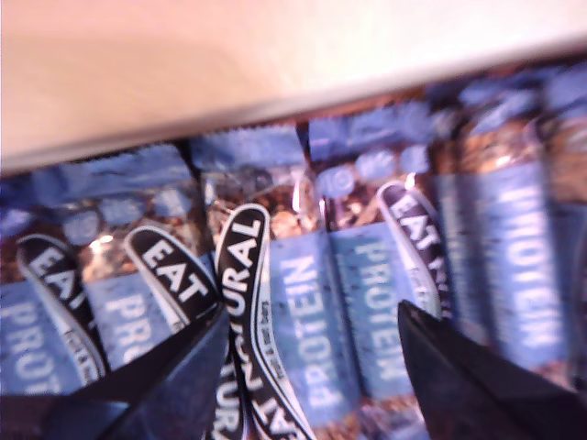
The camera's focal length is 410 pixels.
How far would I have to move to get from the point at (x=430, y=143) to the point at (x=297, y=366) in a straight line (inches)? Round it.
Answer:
3
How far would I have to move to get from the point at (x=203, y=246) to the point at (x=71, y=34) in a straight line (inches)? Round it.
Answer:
3
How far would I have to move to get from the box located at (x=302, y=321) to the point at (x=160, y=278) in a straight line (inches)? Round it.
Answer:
2
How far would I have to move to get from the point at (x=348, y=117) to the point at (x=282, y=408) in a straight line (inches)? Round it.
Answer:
4
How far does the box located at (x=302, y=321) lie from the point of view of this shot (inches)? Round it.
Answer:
5
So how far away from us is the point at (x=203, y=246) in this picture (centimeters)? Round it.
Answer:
13
